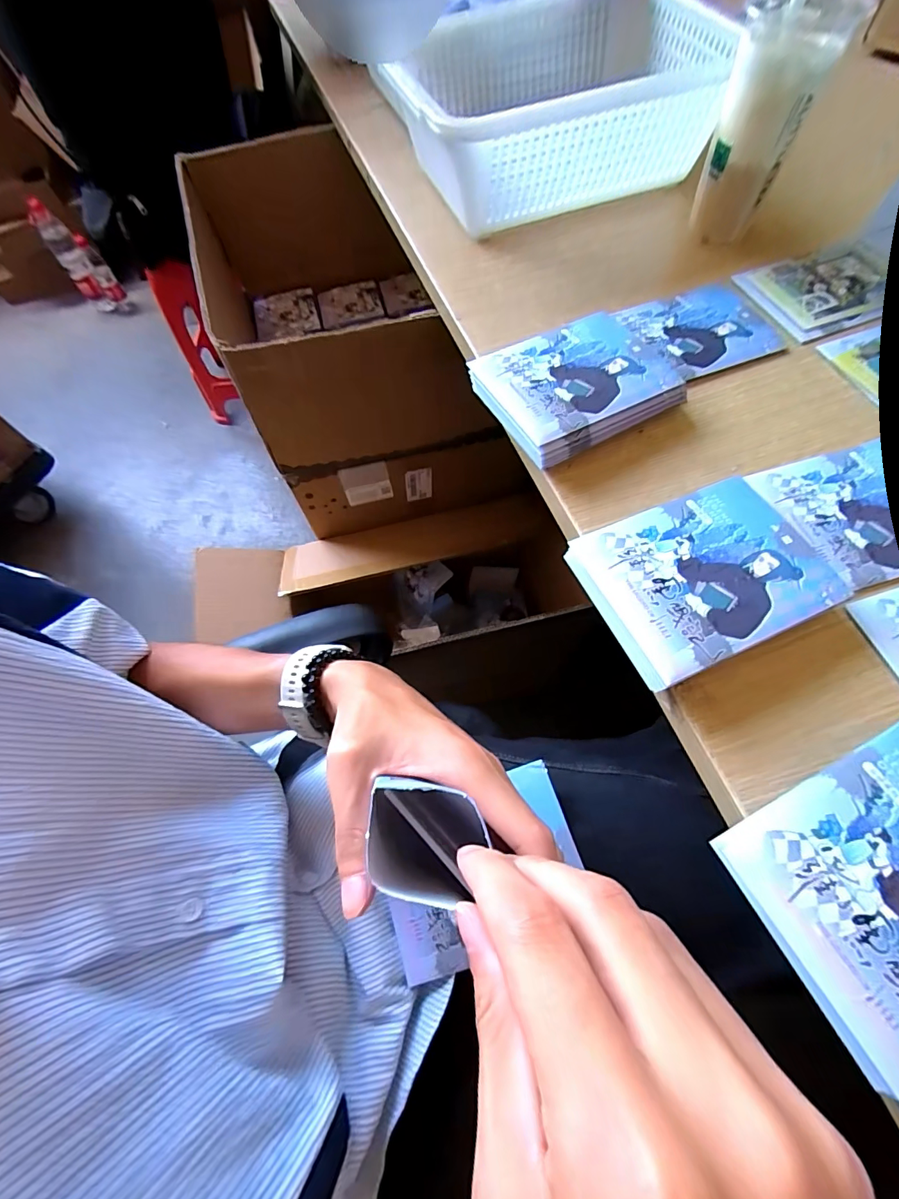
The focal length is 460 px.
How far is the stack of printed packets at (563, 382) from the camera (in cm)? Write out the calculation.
Edges: (506, 432), (662, 355)
Actual size ≈ 14.5 cm
Apparent size = sqrt((662 - 506)^2 + (432 - 355)^2) = 174 px
Depth = focal length * actual size / apparent size = 460 * 14.5 / 174 = 38.3 cm
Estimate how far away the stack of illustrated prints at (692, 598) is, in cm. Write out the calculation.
Edges: (609, 628), (800, 534)
Actual size ≈ 13.9 cm
Apparent size = sqrt((800 - 609)^2 + (628 - 534)^2) = 213 px
Depth = focal length * actual size / apparent size = 460 * 13.9 / 213 = 30.0 cm
